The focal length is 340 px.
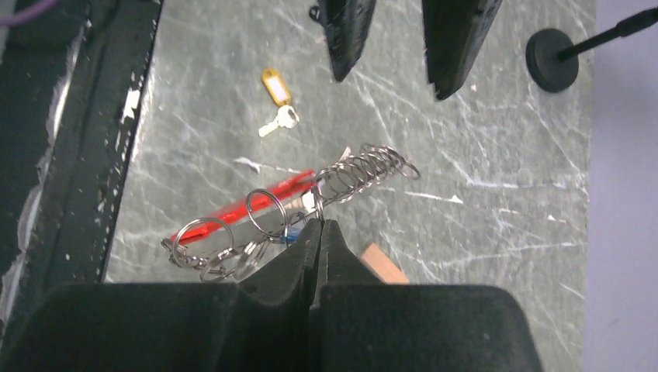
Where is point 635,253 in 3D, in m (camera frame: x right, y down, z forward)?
(0.468, 0.107, 0.520)

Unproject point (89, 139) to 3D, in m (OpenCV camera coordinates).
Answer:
(-0.248, -0.045, 0.337)

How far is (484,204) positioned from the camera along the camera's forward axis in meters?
0.51

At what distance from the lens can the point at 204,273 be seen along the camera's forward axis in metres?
0.36

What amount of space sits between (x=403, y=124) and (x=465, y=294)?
45.4cm

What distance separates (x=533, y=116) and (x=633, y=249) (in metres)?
0.26

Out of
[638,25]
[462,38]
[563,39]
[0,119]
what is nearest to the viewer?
[462,38]

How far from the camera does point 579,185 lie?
0.58 m

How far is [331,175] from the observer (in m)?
0.42

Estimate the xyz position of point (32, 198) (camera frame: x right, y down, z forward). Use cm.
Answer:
(-28.8, 1.4, 31.6)

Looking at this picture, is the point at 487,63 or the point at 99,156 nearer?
the point at 99,156

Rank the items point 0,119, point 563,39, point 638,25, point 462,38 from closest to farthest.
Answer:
point 462,38 → point 0,119 → point 638,25 → point 563,39

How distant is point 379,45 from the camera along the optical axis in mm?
465

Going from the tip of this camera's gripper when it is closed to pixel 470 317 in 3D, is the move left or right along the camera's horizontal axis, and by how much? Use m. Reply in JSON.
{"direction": "right", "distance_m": 0.018}

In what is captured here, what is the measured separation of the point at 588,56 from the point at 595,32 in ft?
0.18

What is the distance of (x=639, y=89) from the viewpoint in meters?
0.56

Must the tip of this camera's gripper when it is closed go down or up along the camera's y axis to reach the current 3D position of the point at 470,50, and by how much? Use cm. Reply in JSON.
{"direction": "up", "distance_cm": 6.1}

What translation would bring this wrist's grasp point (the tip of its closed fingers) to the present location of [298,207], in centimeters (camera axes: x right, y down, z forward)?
(-3.7, 0.8, 24.7)

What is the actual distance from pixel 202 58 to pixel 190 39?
0.081ft

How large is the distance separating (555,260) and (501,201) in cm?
14.7

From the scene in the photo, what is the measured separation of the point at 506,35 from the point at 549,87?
0.12 metres

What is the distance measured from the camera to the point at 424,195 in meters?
0.47

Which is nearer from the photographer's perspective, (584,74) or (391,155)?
(391,155)

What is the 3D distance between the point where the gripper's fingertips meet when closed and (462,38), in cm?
9.1

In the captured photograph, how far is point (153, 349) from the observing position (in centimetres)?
3.0

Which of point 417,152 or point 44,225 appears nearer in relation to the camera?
point 44,225

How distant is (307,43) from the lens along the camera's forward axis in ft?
1.41
